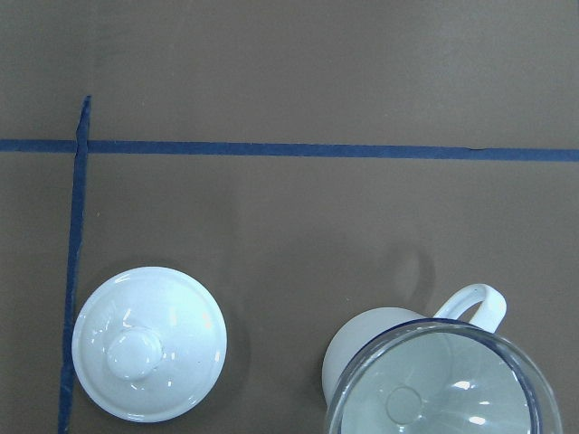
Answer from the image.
(1) The spot at pixel x=286, y=333 — depth in mm? Answer in JSON.
Solution: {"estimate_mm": 311}
(2) What's the range from the camera to the spot at pixel x=269, y=108 in mm? Answer in JSON.
Solution: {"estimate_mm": 323}
(3) I'd like to know which is nearer the camera: the spot at pixel x=394, y=414 or the spot at pixel x=103, y=199. Answer in JSON.
Solution: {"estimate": "spot at pixel x=394, y=414"}
